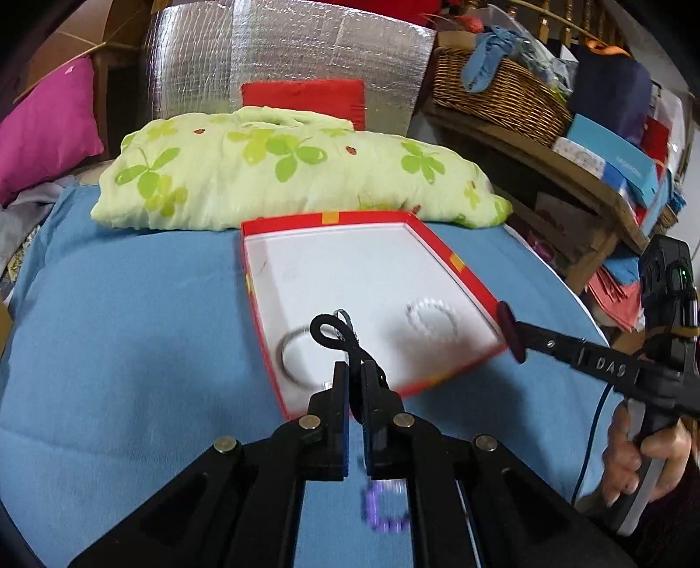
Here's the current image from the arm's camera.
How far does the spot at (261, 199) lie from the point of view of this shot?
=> 33.8 centimeters from the camera.
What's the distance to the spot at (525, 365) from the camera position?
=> 26.7 centimeters.
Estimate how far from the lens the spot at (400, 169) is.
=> 39.0 centimeters from the camera.
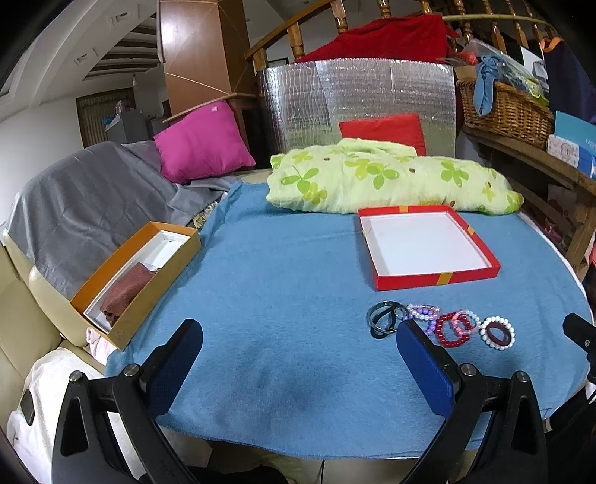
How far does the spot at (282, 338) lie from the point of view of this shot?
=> 32.6 centimeters from the camera.
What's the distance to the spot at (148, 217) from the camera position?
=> 63.7 centimeters.
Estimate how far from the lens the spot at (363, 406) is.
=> 22.8 centimeters from the camera.
